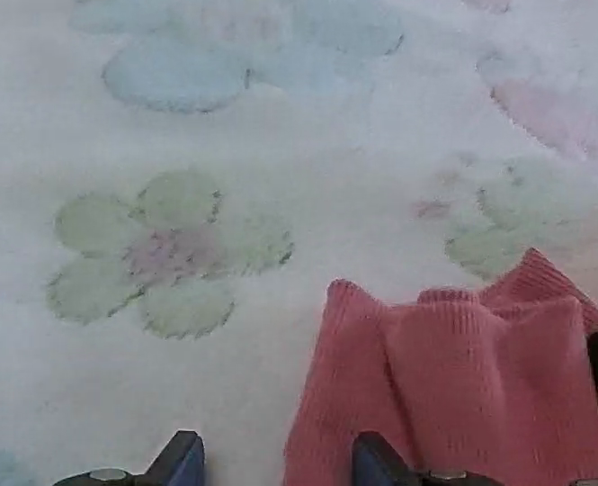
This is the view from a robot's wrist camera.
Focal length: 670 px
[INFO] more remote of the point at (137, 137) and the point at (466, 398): The point at (137, 137).
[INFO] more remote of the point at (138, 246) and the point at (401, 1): The point at (401, 1).
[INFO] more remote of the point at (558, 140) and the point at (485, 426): The point at (558, 140).
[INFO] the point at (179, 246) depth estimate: 211 mm.
